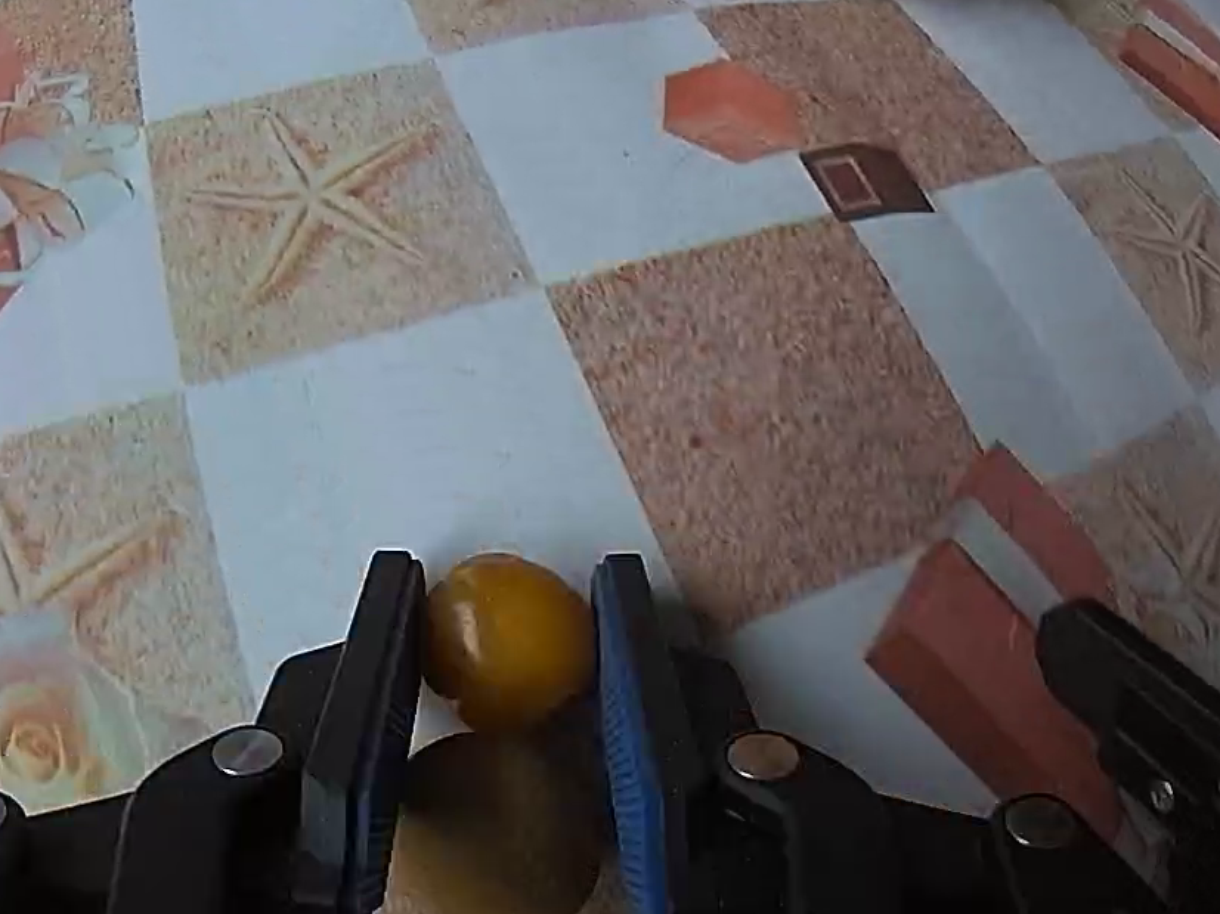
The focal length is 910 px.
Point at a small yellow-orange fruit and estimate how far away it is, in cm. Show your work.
Pixel: (508, 640)
Edges: (509, 552), (509, 730)
Span in the image = 730 - 552 = 178 px
Physical span ≈ 2.2 cm
Depth = focal length * physical span / span in the image = 910 * 2.2 / 178 = 11.2 cm
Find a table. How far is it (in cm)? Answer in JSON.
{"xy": [353, 49], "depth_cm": 19.1}
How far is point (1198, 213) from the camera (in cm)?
18.5
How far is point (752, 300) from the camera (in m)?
0.160
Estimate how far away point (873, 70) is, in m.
0.201
